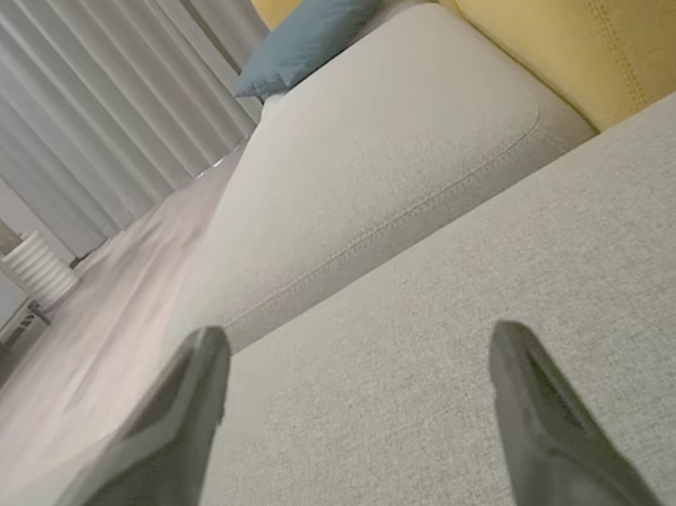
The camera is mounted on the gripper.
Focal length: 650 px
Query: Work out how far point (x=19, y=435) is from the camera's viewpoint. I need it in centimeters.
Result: About 211 centimeters
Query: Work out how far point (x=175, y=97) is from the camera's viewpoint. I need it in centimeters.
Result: About 392 centimeters
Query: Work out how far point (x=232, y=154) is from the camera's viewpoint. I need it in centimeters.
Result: About 396 centimeters
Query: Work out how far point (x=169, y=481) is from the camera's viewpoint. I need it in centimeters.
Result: About 8 centimeters
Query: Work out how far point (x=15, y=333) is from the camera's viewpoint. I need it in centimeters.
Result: About 344 centimeters
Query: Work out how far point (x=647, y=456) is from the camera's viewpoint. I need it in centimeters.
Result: About 22 centimeters
